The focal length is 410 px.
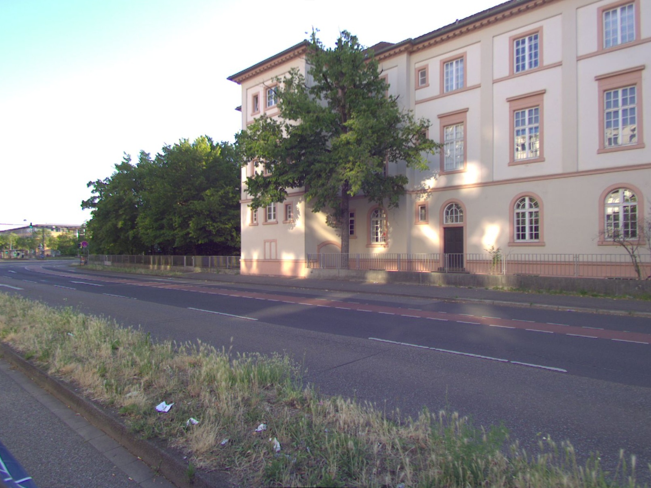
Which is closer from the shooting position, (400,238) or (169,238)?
(400,238)

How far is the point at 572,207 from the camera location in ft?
59.0

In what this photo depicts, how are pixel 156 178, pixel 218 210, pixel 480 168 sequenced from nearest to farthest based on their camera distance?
pixel 480 168 → pixel 218 210 → pixel 156 178

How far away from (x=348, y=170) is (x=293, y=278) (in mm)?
8218

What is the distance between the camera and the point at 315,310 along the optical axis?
10.8 meters

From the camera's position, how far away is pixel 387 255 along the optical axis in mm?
23543

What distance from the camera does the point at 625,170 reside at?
16.8m

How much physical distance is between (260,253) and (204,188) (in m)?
11.1

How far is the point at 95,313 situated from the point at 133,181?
29.5 metres

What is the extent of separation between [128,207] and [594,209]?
33.5 meters

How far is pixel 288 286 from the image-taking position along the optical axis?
1919 centimetres

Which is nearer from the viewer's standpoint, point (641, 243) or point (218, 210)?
point (641, 243)

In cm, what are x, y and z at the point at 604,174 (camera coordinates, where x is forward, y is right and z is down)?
(1725, 1159, -282)

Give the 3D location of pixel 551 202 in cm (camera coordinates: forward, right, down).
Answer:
(1849, 1009, -182)

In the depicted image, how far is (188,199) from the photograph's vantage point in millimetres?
31685

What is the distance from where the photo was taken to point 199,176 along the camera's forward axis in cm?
3377

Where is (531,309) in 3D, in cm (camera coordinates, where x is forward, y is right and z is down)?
(1175, 584, 181)

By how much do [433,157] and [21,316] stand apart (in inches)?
774

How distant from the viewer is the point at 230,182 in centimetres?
3489

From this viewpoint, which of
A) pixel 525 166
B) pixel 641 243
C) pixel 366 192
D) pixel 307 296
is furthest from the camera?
pixel 366 192

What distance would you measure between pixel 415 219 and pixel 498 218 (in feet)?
14.5

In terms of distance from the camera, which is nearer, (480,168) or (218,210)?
(480,168)

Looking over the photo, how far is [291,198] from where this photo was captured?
925 inches
